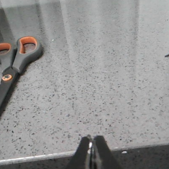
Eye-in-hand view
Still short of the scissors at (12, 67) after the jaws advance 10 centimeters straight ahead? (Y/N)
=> Y
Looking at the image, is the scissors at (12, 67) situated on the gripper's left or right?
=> left
